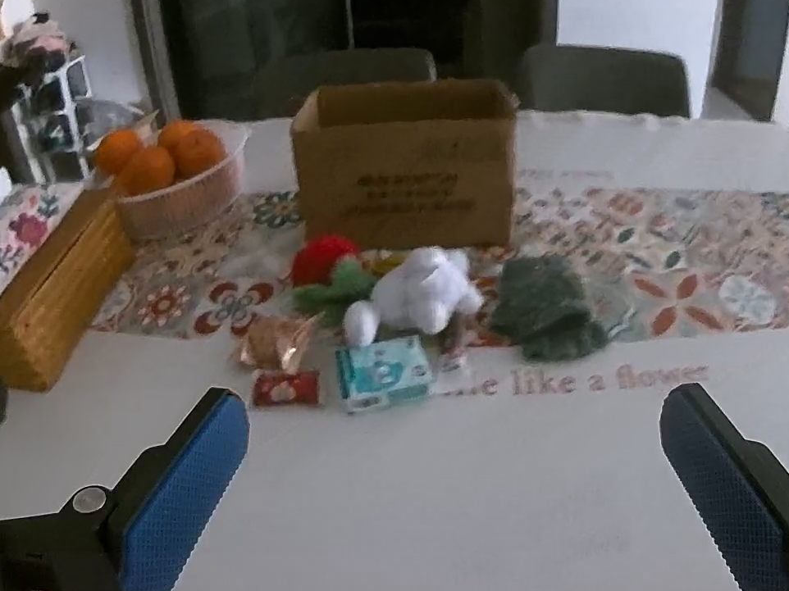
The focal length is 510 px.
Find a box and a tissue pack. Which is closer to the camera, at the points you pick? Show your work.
Box: pixel (403, 164), depth ≈ 51.0 cm
Tissue pack: pixel (383, 376), depth ≈ 39.0 cm
Depths: 39.0 < 51.0
Closer to the camera: tissue pack
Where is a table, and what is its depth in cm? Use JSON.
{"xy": [530, 499], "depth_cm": 32.5}
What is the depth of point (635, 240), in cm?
58.2
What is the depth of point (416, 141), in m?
0.495
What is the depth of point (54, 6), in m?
1.441
